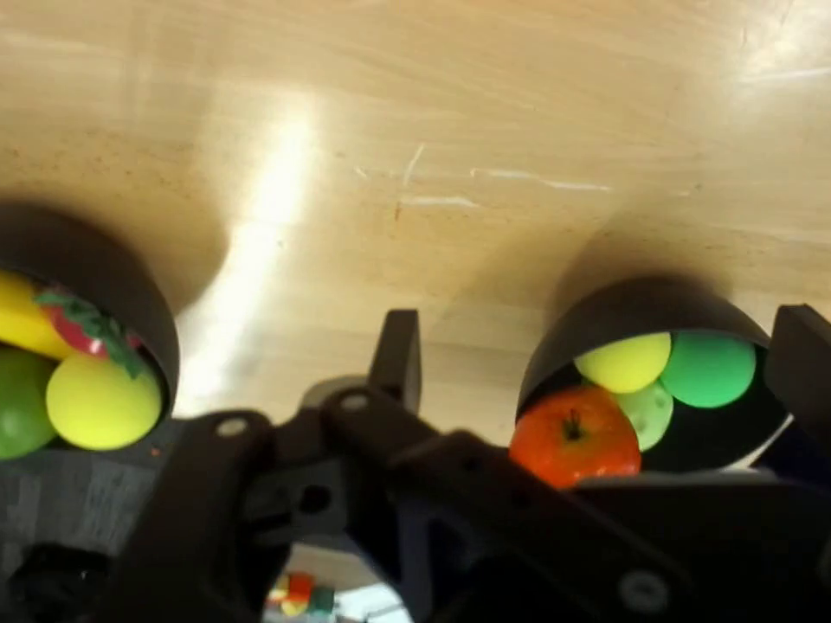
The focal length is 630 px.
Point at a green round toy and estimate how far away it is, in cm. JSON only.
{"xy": [711, 364], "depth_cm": 37.9}
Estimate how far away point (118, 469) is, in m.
2.229
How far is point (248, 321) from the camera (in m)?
0.418
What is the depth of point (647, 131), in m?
0.321
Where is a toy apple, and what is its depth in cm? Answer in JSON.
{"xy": [572, 444], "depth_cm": 35.3}
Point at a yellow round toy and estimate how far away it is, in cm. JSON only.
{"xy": [103, 403], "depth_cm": 35.6}
